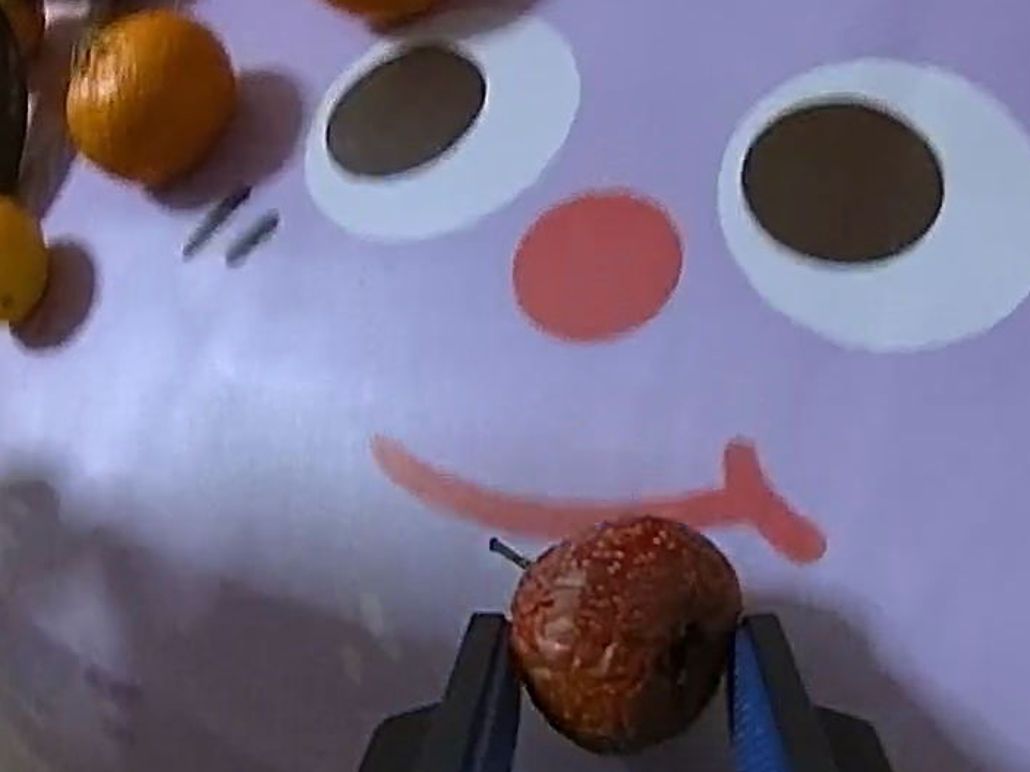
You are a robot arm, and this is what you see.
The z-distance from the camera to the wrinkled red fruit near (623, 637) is 10.5 cm.
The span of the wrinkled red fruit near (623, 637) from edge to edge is 3.2 cm.
